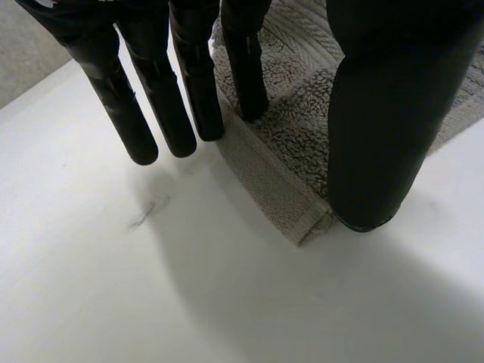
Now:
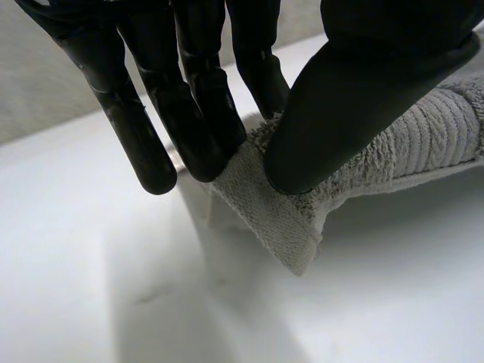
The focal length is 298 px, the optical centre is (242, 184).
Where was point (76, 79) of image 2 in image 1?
[26, 29]
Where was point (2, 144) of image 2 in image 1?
out of view
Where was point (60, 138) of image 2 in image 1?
[30, 101]
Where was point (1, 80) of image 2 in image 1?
out of view
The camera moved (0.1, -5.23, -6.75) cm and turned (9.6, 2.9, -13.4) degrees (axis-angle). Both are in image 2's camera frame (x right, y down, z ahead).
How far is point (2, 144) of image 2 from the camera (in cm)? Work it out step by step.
In image 1: out of view, so can't triangulate
Depth ≈ 61.2 cm
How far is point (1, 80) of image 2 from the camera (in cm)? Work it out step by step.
In image 1: out of view, so can't triangulate
Depth ≈ 56.9 cm
